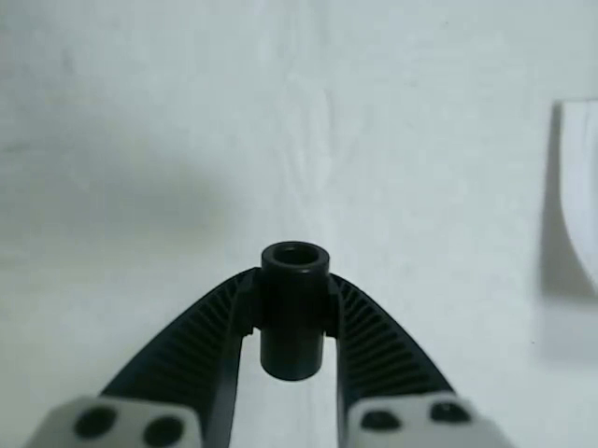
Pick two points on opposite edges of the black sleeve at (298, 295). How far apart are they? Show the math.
True size ≈ 4.4 cm
Endpoints: (298, 242), (298, 380)
Size in the image = 380 - 242 = 138 px
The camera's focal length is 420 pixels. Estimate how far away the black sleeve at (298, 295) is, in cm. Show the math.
Depth = focal length * true size / size in the image = 420 * 4.4 / 138 = 13.4 cm
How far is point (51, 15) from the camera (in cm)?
16.3
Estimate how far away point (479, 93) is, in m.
0.174
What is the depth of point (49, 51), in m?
0.164
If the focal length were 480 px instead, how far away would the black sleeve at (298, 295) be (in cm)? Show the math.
Depth = focal length * true size / size in the image = 480 * 4.4 / 138 = 15.3 cm
